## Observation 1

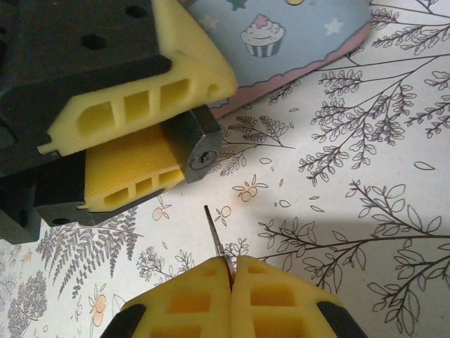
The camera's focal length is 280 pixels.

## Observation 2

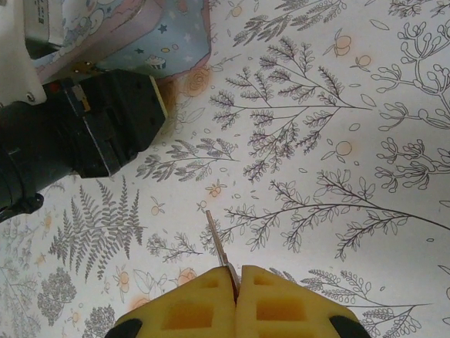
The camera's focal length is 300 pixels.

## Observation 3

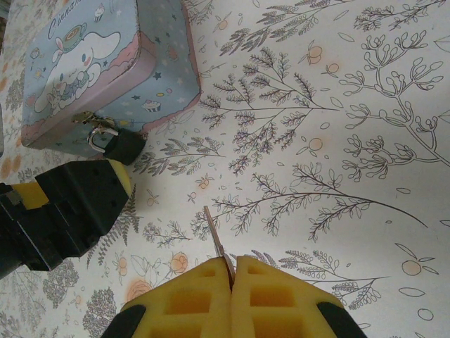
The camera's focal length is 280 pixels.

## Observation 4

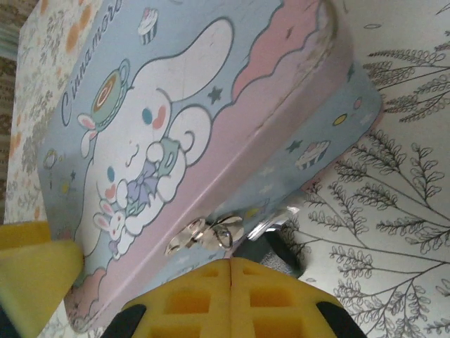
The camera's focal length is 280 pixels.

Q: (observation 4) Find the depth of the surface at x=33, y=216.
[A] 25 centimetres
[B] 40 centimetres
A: B
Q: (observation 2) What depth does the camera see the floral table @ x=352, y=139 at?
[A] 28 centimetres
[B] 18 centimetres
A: B
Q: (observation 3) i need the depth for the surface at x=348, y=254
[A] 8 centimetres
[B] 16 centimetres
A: B
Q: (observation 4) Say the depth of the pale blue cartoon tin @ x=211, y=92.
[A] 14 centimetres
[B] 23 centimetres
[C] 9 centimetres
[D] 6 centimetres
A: C
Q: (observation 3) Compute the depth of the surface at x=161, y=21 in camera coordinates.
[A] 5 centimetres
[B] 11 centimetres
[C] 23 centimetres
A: C
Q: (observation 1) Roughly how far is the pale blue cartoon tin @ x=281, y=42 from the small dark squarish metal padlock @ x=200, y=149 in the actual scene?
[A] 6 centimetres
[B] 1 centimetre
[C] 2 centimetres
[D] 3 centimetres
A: A
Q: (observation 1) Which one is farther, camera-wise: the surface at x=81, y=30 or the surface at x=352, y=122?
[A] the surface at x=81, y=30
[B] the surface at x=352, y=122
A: B
